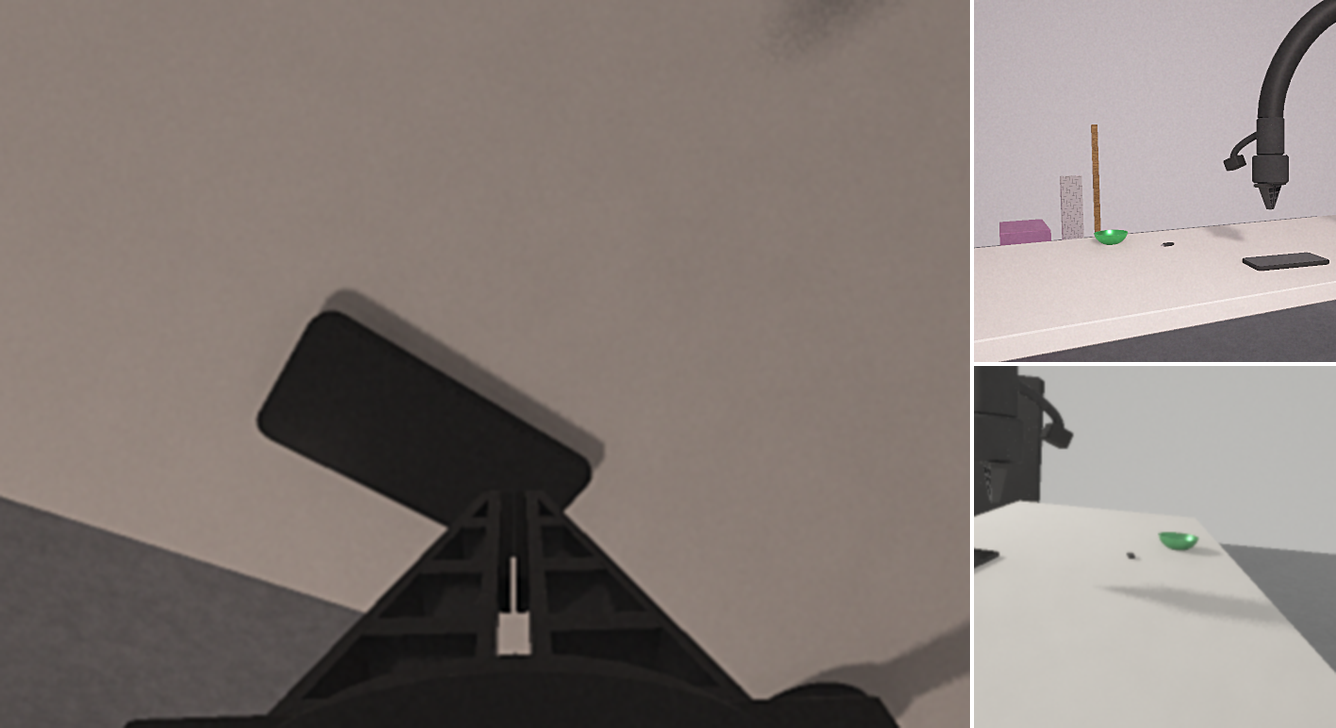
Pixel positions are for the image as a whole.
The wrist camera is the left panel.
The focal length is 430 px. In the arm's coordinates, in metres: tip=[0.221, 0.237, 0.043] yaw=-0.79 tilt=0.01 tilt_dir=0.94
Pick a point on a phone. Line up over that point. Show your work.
Phone: at (409, 426)
Spot straight below the gripper: (512, 353)
Offset right in the image ≈ -0.046 m
Offset up in the image ≈ -0.032 m
Image right, in the arm's axes = (cos(yaw), sin(yaw)) = (cos(-0.79), sin(-0.79)) = (0.704, -0.710)
Image up, in the arm's axes = (-sin(yaw), cos(yaw)) = (0.710, 0.704)
Move = offset right × image right + offset up × image up = -0.046 × (0.704, -0.710) + (-0.032) × (0.710, 0.704) = (-0.055, 0.010) m
Target = tip + move = (0.221, 0.237) + (-0.055, 0.010) = (0.166, 0.247) m
Length of the move = √((-0.055)² + 0.010²) = 0.056 m
Lined up before moving (within 0.02 m)? 0.056 ≥ 0.02, so no
